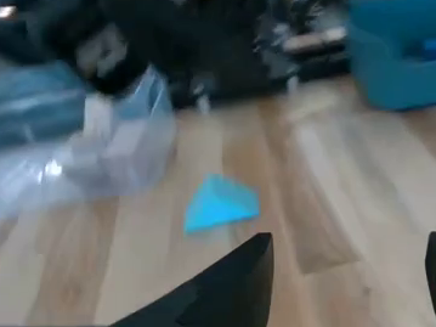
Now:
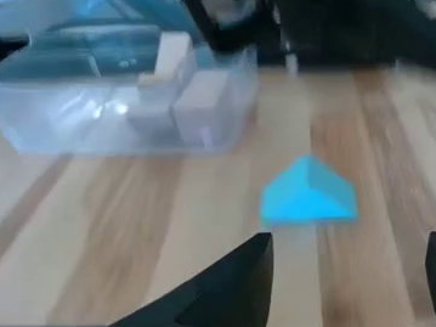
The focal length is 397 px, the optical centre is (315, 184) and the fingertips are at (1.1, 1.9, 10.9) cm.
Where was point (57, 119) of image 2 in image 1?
[2, 186]
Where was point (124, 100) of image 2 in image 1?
[60, 160]
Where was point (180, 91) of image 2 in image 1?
[106, 143]
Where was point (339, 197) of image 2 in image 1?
[245, 203]
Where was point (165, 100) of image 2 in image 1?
[94, 152]
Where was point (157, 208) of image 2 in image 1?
[99, 241]
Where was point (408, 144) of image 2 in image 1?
[301, 151]
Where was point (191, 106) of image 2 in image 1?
[117, 153]
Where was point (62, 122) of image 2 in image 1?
[7, 187]
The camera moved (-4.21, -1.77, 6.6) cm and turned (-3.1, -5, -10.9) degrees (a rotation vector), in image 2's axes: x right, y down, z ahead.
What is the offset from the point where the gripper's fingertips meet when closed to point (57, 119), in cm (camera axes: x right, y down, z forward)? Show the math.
In image 1: (2, 186)
Lens distortion: small
Corrected for the turn = (2, 186) rotated by (3.1, 5, 10.9) degrees = (60, 112)
Parallax in y = 112 - 119 = -7 px, too small to triangulate
Estimated depth: about 28.0 cm
Right of the camera: about -18.5 cm
Down from the camera: about -4.6 cm
From the fingertips = (right, down, depth) - fingertips = (-18.5, -4.6, 28.0) - (1.1, 1.9, 10.9) = (-19.6, -6.5, 17.1) cm
Would the fingertips close on that exact spot? no
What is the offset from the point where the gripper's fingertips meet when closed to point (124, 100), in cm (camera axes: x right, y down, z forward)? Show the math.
In image 1: (60, 160)
Lens distortion: small, but there's too little parallax to triangulate reliably
Estimated depth: about 27.3 cm
Right of the camera: about -13.3 cm
Down from the camera: about -5.8 cm
From the fingertips = (right, down, depth) - fingertips = (-13.3, -5.8, 27.3) - (1.1, 1.9, 10.9) = (-14.4, -7.7, 16.4) cm
Would the fingertips close on that exact spot? no
